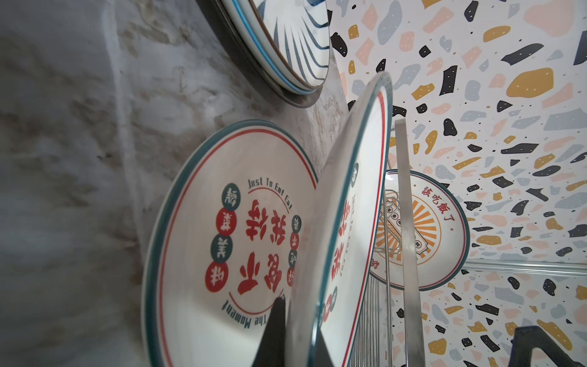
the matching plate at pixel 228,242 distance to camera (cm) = 14.2
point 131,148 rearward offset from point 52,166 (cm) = 2.2
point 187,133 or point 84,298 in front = point 84,298
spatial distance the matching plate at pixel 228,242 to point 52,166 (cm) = 9.0
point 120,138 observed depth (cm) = 9.8
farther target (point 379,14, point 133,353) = point 379,14
